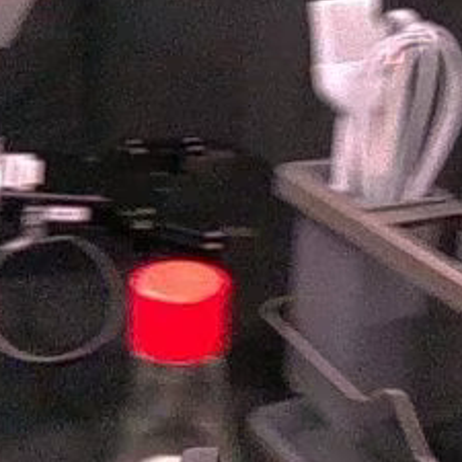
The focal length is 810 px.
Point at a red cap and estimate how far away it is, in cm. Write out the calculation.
Pixel: (177, 294)
Endpoints: (179, 259), (179, 362)
Apparent size = 362 − 259 = 103 px
Physical size ≈ 3.4 cm
Depth = focal length × physical size / apparent size = 810 × 3.4 / 103 = 26.7 cm
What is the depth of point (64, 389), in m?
0.481
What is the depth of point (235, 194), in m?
0.843
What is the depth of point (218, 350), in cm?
25.8
